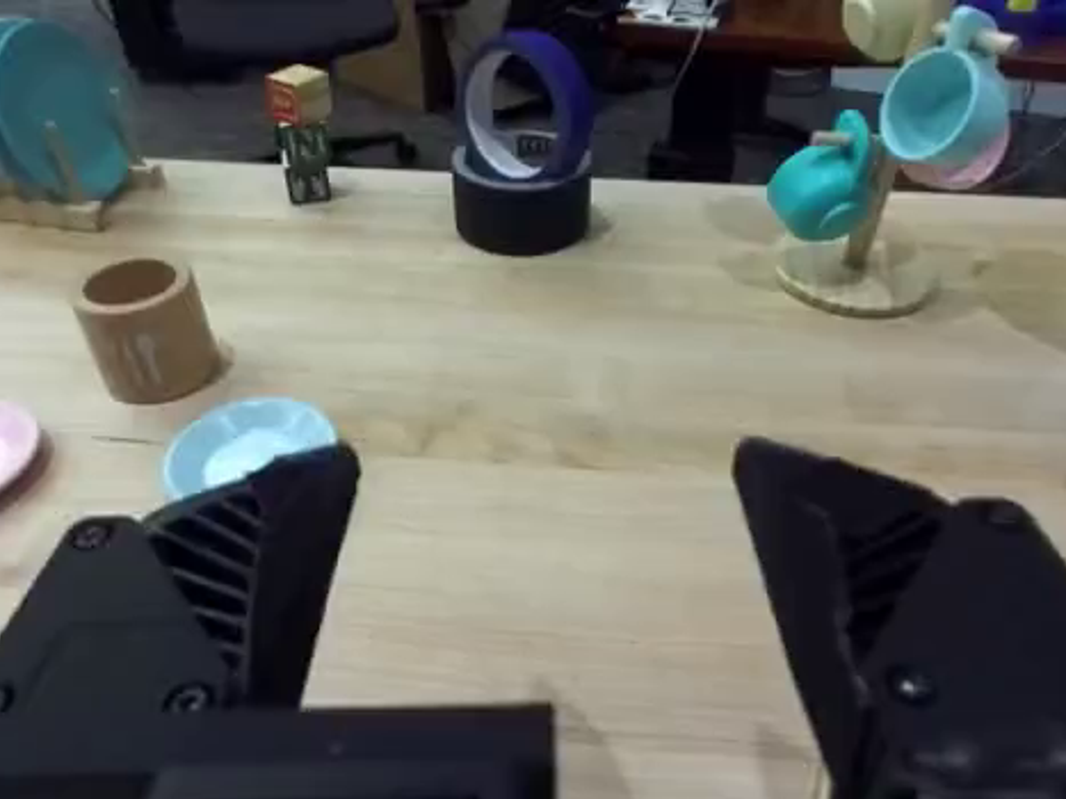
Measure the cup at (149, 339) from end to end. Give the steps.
Actual size ≈ 7.7 cm
Edges: (123, 262), (171, 400)
Size in the image = √((171 - 123)² + (400 - 262)²) = 146 px
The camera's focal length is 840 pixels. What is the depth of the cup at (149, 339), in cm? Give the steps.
Distance from the camera = focal length · actual size / size in the image = 840 · 7.7 / 146 = 44.3 cm
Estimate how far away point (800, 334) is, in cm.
48.8
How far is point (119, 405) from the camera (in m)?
0.436
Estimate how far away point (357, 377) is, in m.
0.456
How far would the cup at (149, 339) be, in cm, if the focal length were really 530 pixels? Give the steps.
Distance from the camera = focal length · actual size / size in the image = 530 · 7.7 / 146 = 28.0 cm
